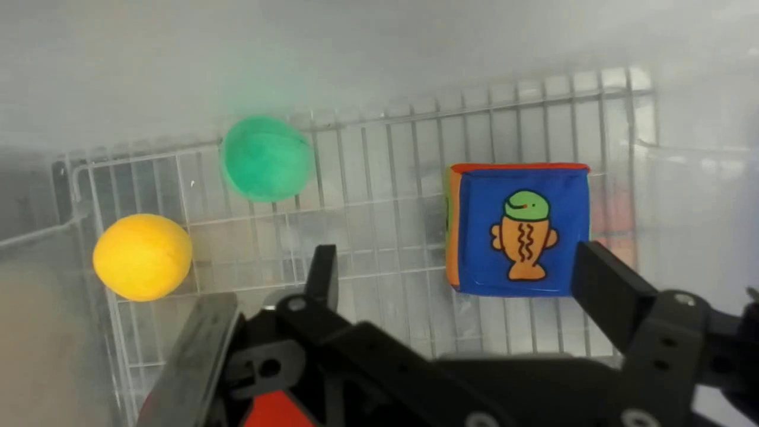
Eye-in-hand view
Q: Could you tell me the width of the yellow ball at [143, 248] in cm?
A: Roughly 6.3 centimeters.
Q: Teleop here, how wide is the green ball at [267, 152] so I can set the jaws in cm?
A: Roughly 6.4 centimeters.
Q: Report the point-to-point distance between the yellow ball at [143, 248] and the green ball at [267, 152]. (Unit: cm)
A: Roughly 11.4 centimeters.
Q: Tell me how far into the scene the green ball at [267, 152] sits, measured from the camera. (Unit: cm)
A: Roughly 29.7 centimeters.
